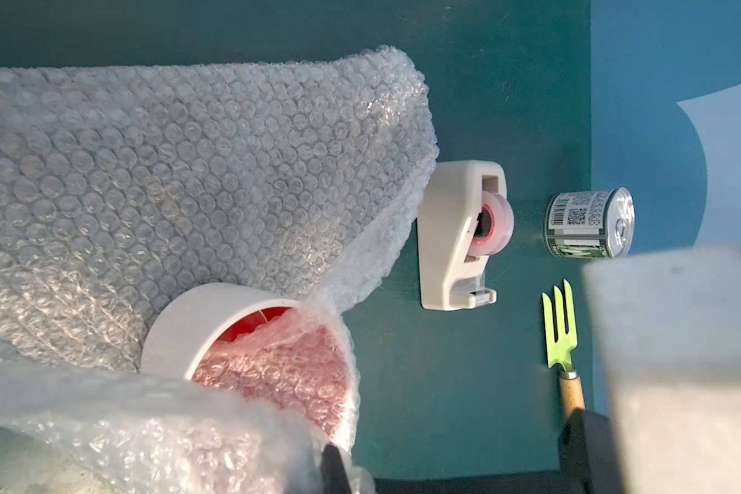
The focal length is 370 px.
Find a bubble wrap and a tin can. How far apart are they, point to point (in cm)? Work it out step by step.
Bubble wrap: pixel (14, 208), depth ≈ 16.0 cm
Tin can: pixel (588, 218), depth ≈ 39.8 cm
Offset across the image ≈ 42.3 cm
Depth offset = 39.8 - 16.0 = 23.8 cm
Total distance = sqrt(offset across the image^2 + depth offset^2) = sqrt(42.3^2 + 23.8^2) = 48.5 cm
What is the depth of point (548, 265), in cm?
44.6
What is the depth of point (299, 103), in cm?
23.7
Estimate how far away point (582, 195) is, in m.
0.416
